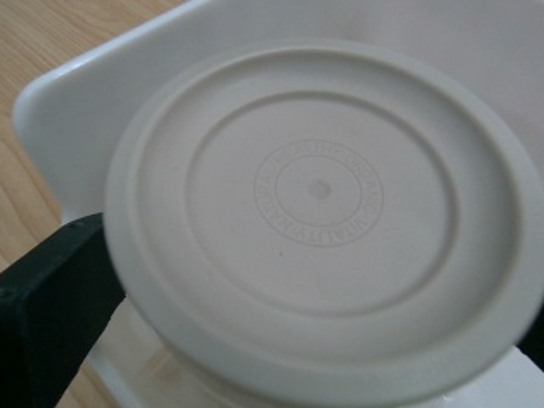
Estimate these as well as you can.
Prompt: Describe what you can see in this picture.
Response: A pale, off-white lid with a ring of embossed lettering at its centre fills most of the view. Behind it is a white plastic tray or tub resting on a light wood-grain surface. Dark gripper fingers show at the left and right edges.

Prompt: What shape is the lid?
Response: Round, like a disc

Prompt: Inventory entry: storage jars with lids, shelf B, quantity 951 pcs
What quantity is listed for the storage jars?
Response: 951 pcs

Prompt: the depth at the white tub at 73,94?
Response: About 0.083 metres

